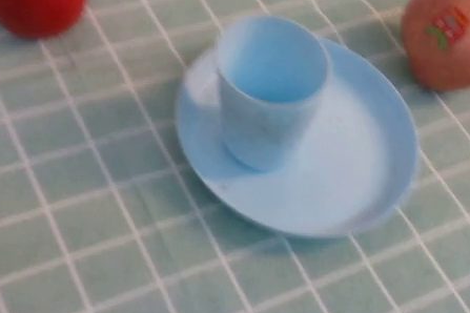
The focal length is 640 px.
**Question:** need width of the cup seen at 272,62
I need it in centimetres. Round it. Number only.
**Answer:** 7

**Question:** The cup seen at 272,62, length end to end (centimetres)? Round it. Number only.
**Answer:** 10

